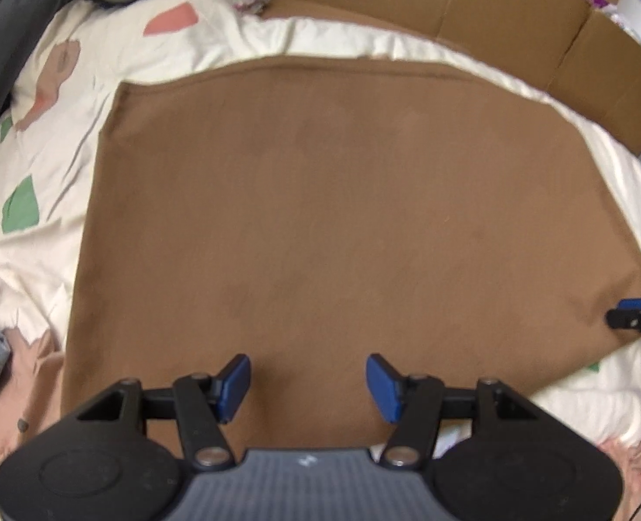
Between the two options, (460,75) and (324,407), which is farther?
(460,75)

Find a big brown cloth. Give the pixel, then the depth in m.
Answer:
[332,222], 0.225 m

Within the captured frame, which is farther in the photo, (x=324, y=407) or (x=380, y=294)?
(x=380, y=294)

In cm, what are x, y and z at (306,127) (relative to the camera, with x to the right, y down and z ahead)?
(-1.1, -11.7, 26.3)

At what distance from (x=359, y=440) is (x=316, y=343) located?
0.213 ft

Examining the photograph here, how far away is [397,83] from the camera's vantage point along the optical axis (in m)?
0.306

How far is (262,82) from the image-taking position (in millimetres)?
281

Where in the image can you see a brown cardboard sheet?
(507, 25)

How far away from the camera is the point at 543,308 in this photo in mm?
213

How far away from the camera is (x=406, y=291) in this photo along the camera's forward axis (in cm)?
20.7

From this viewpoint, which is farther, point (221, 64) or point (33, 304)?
point (221, 64)

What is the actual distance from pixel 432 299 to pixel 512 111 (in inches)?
11.85

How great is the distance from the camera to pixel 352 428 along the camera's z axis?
0.543 ft

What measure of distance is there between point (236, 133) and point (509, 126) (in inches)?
11.96

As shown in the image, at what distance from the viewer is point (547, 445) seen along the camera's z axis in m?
0.051

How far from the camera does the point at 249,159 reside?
0.240 metres

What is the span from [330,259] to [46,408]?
22.8cm

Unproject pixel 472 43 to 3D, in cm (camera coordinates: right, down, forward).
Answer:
(27.2, -39.2, 42.5)

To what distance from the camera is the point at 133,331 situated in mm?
179

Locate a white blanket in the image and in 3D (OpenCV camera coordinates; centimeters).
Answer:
(106, 56), at (-25.7, -26.0, 26.6)
